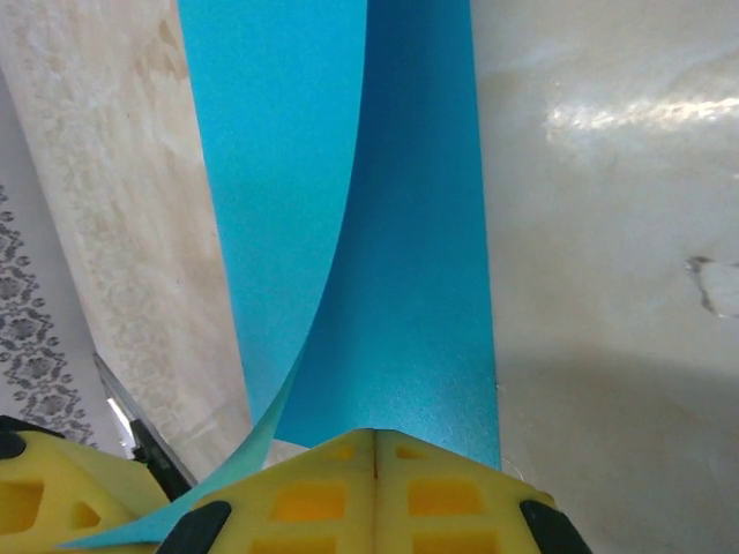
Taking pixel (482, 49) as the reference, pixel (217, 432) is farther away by 19.0 centimetres.
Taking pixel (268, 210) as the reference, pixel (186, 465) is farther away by 23.2 centimetres.
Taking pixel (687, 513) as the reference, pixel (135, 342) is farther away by 30.7 centimetres.
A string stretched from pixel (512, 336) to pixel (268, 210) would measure 8.3 centimetres.
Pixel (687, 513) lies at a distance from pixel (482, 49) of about 7.8 centimetres.
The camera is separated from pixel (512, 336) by 8.3 centimetres.
